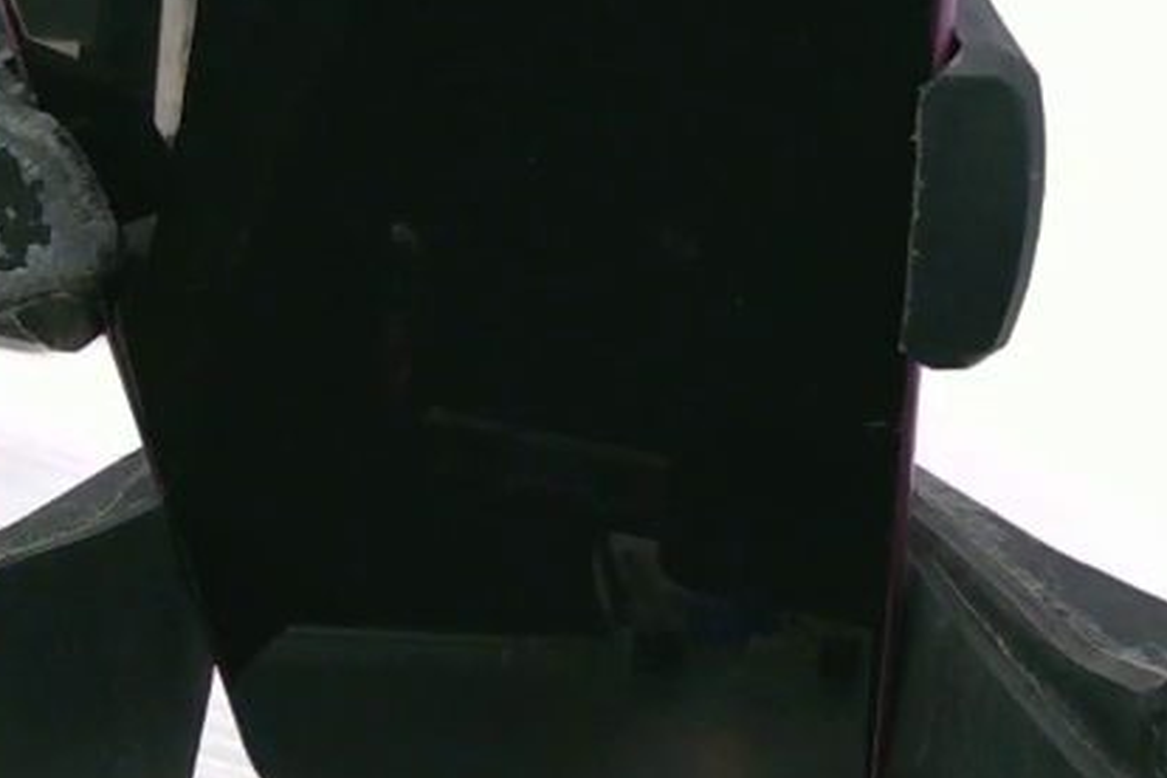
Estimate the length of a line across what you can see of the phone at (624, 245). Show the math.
Physical size ≈ 6.2 cm
Opposite edges: (158, 218), (907, 262)
Size in the image = √((907 − 158)² + (262 − 218)²) = 750 px
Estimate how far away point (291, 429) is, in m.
0.110
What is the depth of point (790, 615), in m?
0.114
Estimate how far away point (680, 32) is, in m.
0.091
